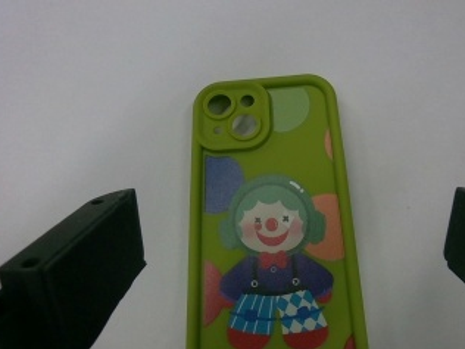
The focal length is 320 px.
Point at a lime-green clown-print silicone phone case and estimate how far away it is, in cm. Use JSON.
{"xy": [275, 302], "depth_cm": 13.9}
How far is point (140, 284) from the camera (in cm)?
15.8
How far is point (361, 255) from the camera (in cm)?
15.5
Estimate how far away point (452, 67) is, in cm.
18.6
